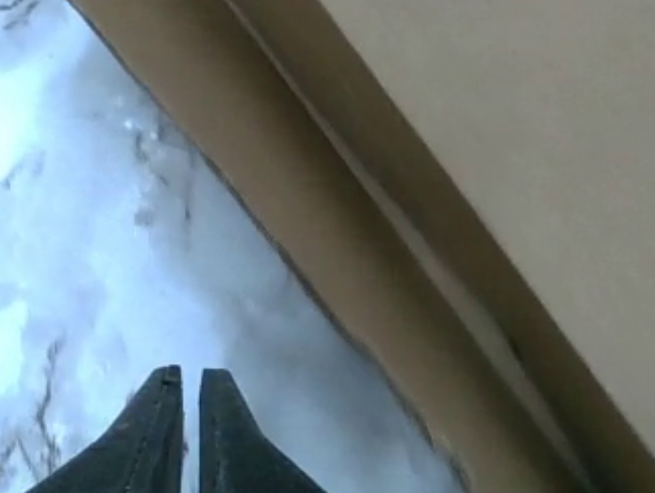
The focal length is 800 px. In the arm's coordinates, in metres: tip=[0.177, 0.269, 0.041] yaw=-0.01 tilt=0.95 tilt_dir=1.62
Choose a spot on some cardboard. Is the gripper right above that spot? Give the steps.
Cardboard: at (533, 96)
Spot straight below the gripper: (208, 382)
Gap right in the picture: about 0.054 m
Gap up in the picture: about 0.042 m
Picture right, in the arm's axes = (cos(yaw), sin(yaw)) = (cos(-0.01), sin(-0.01)) = (1.000, -0.010)
Picture up, in the arm's axes = (-sin(yaw), cos(yaw)) = (0.010, 1.000)
Move = gap right * picture right + gap up * picture up = 0.054 * (1.000, -0.010) + 0.042 * (0.010, 1.000) = (0.054, 0.041) m
Target = tip + move = (0.177, 0.269) + (0.054, 0.041) = (0.231, 0.310) m
Distance to move = sqrt(0.054^2 + 0.041^2) = 0.068 m
Lined up (within 0.02 m)? 0.068 >= 0.02, so no
